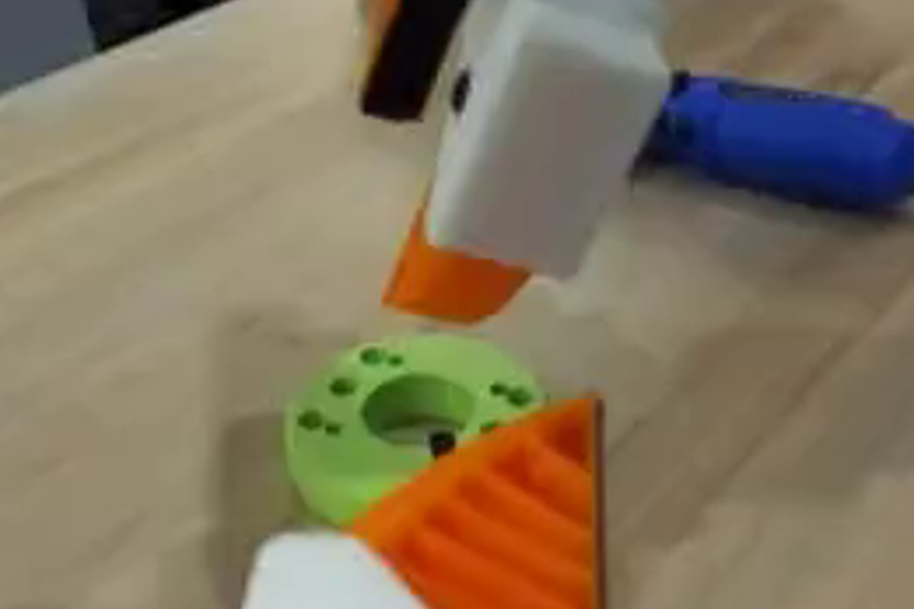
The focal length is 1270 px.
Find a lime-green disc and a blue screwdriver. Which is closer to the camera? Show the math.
Lime-green disc: at (414, 386), depth ≈ 44.2 cm
Blue screwdriver: at (803, 145), depth ≈ 55.3 cm
Compare the depths: 44.2 < 55.3
Closer to the camera: lime-green disc
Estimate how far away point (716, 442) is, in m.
0.445
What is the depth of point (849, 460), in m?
0.440
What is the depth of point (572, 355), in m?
0.485
